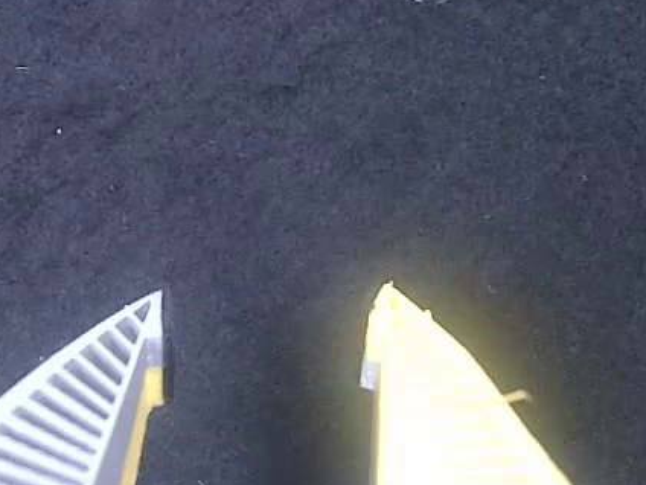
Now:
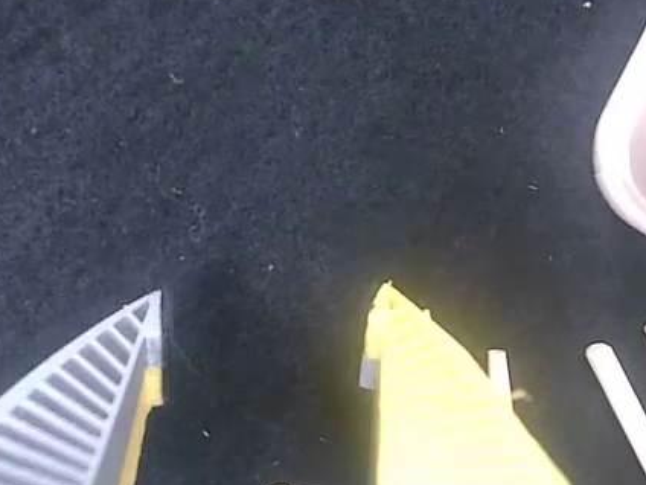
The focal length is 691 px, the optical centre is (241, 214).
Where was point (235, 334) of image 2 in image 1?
out of view
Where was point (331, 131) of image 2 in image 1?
[602, 351]
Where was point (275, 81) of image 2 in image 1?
[565, 301]
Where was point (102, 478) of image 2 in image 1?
on the gripper
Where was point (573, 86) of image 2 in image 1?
out of view
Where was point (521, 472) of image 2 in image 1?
on the gripper
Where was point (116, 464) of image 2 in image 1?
on the gripper
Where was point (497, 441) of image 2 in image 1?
on the gripper
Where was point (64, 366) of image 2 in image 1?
on the gripper
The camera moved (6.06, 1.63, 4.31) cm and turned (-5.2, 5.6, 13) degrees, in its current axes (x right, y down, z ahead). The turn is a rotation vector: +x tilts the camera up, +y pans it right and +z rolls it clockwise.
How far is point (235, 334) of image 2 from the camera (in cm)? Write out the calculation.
Same point in image 1: out of view, so can't triangulate
Estimated depth ≈ 14.4 cm
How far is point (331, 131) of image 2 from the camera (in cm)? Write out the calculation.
Same point in image 1: (602, 351)
Lens distortion: small
With the camera's turn undone = (602, 351) rotated by (5.2, -5.6, -13) degrees = (531, 210)
Shift in x = 531 - 331 = 200 px
Pixels from centre = 531 - 241 = 290 px
Depth = (focal length · move right - pixels from centre · move ahead) / shift = (691 · 6.06 - 290 · 4.31) / 200 = (4187.46 - 1249.9) / 200 = 2937.56 / 200 = 14.7 cm
